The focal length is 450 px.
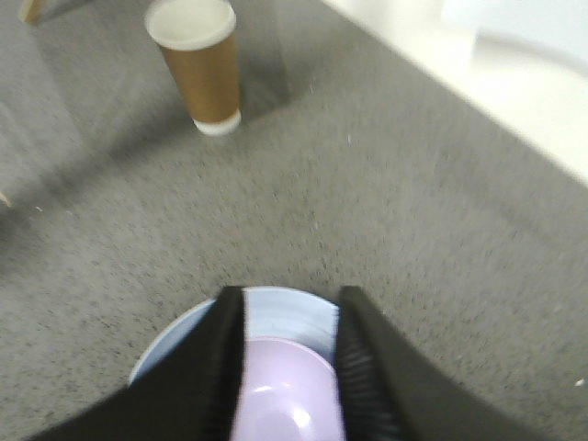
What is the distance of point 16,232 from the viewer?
48.1 cm

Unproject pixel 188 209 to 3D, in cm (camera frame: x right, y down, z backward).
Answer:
(-11.6, 0.6, -49.4)

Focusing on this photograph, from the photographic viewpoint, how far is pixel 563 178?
1.628 ft

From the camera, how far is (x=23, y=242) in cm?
47.3

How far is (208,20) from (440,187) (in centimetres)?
31.6

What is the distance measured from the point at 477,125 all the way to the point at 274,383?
0.39m

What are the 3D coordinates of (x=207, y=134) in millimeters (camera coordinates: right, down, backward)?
(-109, -86, -562)

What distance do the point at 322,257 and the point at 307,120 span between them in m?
0.20

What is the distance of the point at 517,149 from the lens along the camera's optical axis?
52.8cm

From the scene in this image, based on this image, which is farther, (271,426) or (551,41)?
(551,41)

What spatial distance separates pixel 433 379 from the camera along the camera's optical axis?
0.248ft

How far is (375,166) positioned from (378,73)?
0.17 metres

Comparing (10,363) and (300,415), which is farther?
(10,363)

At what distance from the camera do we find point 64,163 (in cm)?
54.0

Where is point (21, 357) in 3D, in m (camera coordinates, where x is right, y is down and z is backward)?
(-0.238, 0.134, -0.399)

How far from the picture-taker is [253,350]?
38.8 cm

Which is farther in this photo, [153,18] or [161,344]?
[153,18]

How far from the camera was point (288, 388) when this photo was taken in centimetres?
37.1

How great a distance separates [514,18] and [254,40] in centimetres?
38.1

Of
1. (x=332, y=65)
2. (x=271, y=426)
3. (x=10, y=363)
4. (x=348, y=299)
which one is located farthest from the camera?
(x=332, y=65)

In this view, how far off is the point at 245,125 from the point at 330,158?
118mm

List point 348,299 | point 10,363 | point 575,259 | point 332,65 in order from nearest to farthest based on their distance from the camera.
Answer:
point 348,299, point 10,363, point 575,259, point 332,65

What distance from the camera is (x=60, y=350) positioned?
1.320 feet
